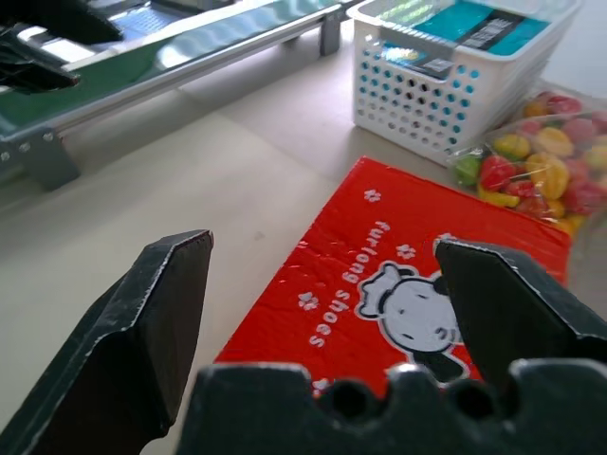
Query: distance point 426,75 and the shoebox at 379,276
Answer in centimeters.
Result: Approximately 24.1 centimeters.
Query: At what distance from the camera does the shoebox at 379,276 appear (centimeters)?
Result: The depth is 22.0 centimeters.
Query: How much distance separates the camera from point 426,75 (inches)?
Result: 14.4 inches.
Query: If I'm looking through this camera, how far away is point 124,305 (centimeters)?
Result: Roughly 6.1 centimeters from the viewpoint.
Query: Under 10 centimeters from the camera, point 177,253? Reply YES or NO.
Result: YES
